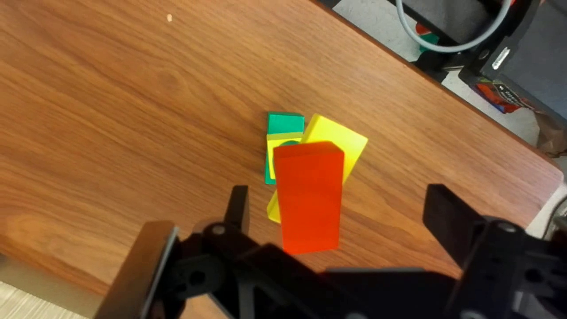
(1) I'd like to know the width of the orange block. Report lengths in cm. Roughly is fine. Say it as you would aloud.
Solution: three centimetres
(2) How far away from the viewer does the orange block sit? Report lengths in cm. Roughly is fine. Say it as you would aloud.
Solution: fourteen centimetres
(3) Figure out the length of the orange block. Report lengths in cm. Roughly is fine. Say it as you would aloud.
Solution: five centimetres
